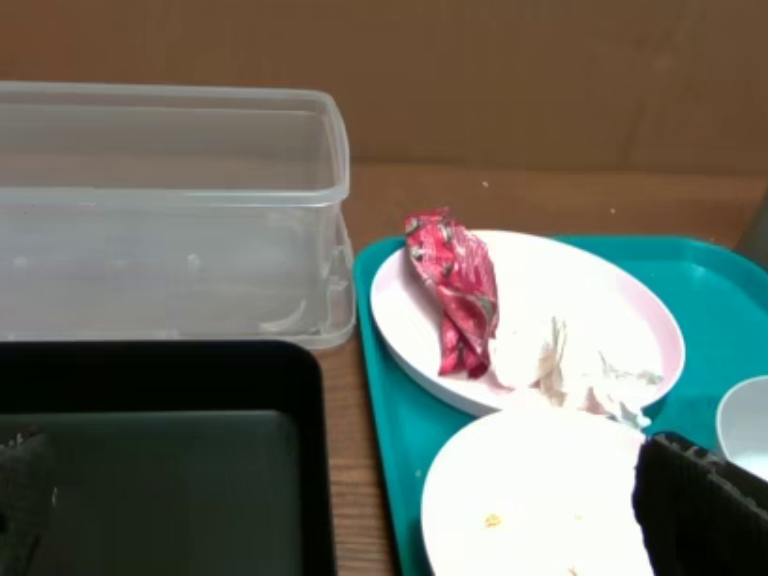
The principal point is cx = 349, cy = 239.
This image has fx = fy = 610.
Identify the wrapper and give its position relative to the camera as x, y, z in millimetres, using the axes x right, y up, z forward. -> [66, -32, 373]
